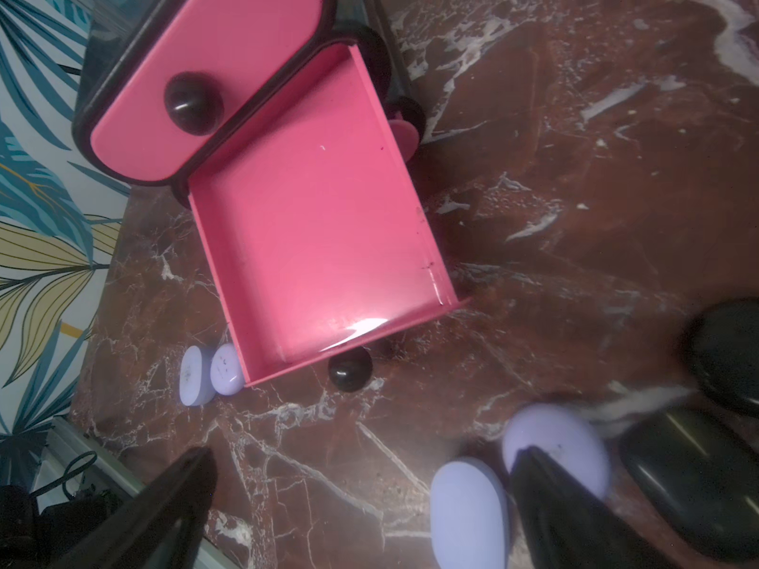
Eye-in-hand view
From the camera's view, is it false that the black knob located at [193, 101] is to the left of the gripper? no
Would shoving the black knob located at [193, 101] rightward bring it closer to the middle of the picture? yes
